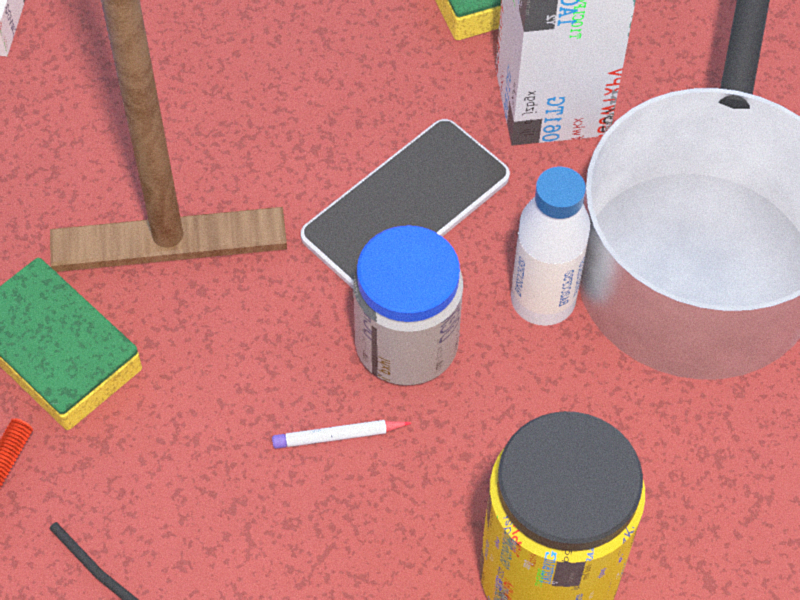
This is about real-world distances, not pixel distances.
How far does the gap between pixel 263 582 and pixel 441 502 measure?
12.3 cm

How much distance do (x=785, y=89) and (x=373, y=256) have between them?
1.232ft

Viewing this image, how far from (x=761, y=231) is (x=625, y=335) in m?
0.140

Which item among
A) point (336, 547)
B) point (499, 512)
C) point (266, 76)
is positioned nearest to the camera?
point (499, 512)

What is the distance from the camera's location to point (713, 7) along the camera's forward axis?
128.6 centimetres

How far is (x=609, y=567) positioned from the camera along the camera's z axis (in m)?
0.952

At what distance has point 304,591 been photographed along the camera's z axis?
1.048 meters

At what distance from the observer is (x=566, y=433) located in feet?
3.093

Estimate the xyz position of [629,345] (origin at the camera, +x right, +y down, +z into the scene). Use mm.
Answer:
(151, 30, 1123)

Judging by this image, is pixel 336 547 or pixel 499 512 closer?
pixel 499 512

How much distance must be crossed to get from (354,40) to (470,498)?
1.237ft

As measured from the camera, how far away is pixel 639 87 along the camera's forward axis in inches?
49.10

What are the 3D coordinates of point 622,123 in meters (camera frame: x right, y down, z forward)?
(0.145, -0.115, 1.116)

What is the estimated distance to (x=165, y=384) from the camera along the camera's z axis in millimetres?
1120

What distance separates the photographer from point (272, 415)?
1.109 m

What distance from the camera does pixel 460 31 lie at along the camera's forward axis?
1.257 m

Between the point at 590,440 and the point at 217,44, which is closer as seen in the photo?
the point at 590,440
